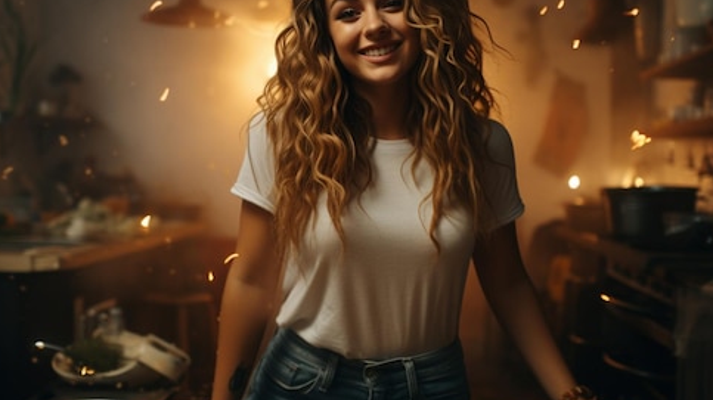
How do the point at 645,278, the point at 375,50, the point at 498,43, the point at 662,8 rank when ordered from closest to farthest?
1. the point at 375,50
2. the point at 498,43
3. the point at 662,8
4. the point at 645,278

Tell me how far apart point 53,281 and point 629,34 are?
1476 millimetres

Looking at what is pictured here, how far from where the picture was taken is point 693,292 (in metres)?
1.63

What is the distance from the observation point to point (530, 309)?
1.09m

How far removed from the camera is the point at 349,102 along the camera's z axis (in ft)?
3.58

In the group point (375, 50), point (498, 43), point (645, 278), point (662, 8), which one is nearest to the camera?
point (375, 50)

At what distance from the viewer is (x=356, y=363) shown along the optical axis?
41.1 inches

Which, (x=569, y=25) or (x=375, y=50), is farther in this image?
(x=569, y=25)

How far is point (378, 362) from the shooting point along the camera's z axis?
104 cm

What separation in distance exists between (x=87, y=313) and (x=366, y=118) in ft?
3.35

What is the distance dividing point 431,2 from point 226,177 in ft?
2.22

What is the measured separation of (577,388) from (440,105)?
46 centimetres

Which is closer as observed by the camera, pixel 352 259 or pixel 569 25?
pixel 352 259

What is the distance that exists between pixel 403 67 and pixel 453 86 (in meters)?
0.11

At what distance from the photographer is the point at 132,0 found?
151cm

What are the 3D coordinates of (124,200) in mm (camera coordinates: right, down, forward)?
(-564, 0, 1747)

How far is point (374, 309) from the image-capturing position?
40.5 inches

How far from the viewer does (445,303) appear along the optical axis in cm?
105

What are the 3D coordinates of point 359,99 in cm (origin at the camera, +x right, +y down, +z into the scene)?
(0, -15, 109)

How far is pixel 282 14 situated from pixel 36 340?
103 cm

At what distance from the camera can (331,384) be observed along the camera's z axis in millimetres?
1043

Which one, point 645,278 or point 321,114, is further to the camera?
point 645,278

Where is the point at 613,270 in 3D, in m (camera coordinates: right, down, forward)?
(0.65, 0.18, 1.77)
